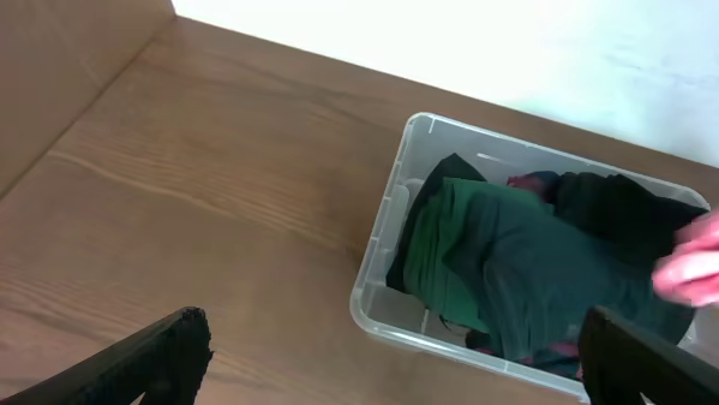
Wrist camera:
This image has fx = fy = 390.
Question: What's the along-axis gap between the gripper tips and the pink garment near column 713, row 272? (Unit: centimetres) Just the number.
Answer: 14.8

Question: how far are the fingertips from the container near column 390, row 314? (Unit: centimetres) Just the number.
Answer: 41.6

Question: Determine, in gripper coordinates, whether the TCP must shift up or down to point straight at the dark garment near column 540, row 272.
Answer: down

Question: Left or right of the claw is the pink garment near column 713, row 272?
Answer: right

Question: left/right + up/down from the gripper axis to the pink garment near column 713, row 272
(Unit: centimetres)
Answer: 23.1 right, 10.0 down

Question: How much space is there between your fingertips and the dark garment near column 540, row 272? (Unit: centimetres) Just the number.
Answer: 33.4

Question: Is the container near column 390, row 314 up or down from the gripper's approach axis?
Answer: down

